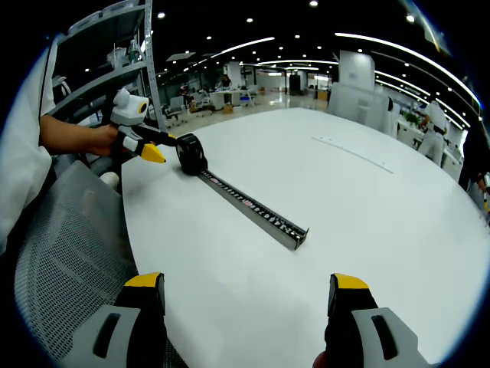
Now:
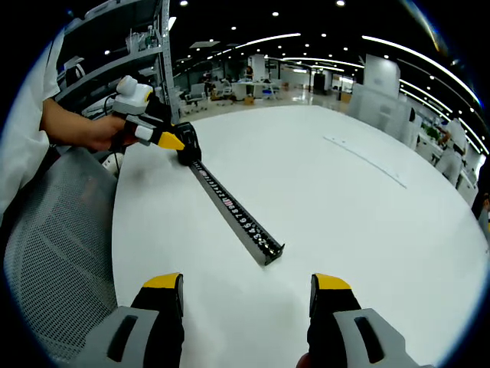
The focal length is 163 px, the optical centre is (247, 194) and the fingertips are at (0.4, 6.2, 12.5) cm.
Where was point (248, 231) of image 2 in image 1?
[274, 224]
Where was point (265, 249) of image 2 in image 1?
[292, 236]
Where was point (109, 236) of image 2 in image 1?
[127, 252]
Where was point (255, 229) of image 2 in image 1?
[279, 221]
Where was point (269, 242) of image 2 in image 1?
[295, 230]
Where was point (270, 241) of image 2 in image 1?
[295, 229]
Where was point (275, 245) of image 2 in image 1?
[300, 231]
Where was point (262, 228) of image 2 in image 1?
[285, 219]
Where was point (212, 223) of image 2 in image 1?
[238, 223]
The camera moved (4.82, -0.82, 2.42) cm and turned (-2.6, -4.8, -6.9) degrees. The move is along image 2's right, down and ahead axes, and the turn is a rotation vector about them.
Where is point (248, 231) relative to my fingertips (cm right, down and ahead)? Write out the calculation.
Same point in image 1: (274, 224)
Lens distortion: small
With the camera's turn undone = (274, 224) rotated by (2.6, 4.8, 6.9) degrees = (285, 221)
Shift in x = 285 − 248 = 37 px
Pixels from centre = 285 − 247 = 38 px
Depth = (focal length × move right − pixels from centre × move ahead) / shift = (163 × 4.82 − 38 × 2.42) / 37 = (785.66 − 91.96) / 37 = 693.7 / 37 = 18.7 cm
Right of the camera = (x − centre x) × depth / focal length = (248 − 247) × 18.7 / 163 = 0.1 cm
Down from the camera = (y − centre y) × depth / focal length = (231 − 194) × 18.7 / 163 = 4.2 cm
From the fingertips = (right, down, depth) − fingertips = (0.1, 4.2, 18.7) − (0.4, 6.2, 12.5) = (-0.3, -2.0, 6.2) cm
Between the fingers? no
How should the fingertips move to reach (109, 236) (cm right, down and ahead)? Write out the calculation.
Same point in image 1: (127, 252)
Lens distortion: too large to triangulate
Depth ≈ 20.7 cm
Right of the camera ≈ -24.7 cm
Down from the camera ≈ 7.5 cm
From the fingertips = (right, down, depth) − fingertips = (-24.7, 7.5, 20.7) − (0.4, 6.2, 12.5) = (-25.1, 1.3, 8.2) cm
Between the fingers? no
